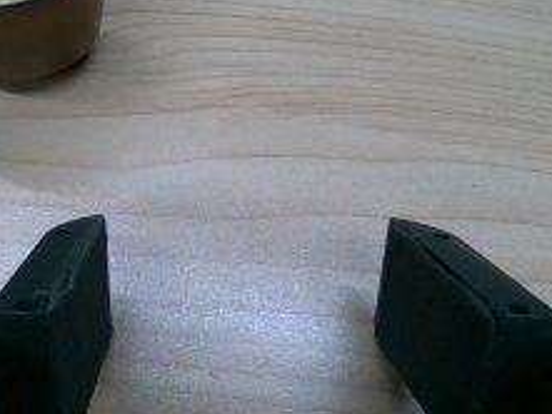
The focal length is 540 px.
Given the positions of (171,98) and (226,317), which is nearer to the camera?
(226,317)

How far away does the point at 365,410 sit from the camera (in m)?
0.10

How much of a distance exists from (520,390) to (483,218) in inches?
2.52

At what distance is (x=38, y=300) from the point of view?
58mm

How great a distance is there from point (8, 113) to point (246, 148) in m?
0.06

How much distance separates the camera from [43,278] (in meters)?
0.06

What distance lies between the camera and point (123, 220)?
116mm

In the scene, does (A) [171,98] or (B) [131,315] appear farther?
(A) [171,98]

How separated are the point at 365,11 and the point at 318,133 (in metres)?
0.05

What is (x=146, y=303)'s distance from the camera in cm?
10.7

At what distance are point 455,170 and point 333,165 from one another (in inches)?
1.14

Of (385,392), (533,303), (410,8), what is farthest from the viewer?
(410,8)

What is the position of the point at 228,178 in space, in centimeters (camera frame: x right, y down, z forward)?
(-1.1, -0.7, 12.6)

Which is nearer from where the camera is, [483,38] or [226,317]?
[226,317]

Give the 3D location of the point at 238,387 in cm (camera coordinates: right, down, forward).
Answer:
(-0.7, 3.4, 10.0)

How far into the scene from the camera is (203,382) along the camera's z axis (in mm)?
100

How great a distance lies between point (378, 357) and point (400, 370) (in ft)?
0.05

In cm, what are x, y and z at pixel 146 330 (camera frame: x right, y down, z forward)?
(-2.6, 2.4, 10.4)

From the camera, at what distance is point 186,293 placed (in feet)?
0.36

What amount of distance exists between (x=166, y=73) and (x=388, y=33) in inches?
2.49

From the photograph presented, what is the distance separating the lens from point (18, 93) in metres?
0.13

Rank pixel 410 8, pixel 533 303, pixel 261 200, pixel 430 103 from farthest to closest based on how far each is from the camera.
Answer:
1. pixel 410 8
2. pixel 430 103
3. pixel 261 200
4. pixel 533 303

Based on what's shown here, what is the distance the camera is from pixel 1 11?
10.2 centimetres
